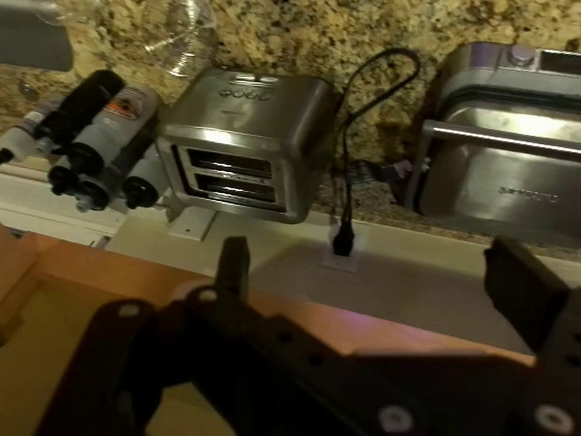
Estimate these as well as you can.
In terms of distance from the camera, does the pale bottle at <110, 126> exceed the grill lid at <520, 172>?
yes
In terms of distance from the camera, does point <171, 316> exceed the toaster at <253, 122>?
no
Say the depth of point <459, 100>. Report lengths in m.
0.617 metres
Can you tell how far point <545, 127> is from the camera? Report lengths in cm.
57.9 centimetres
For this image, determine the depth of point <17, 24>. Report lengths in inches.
43.9 inches
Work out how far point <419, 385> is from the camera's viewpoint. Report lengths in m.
0.088 metres
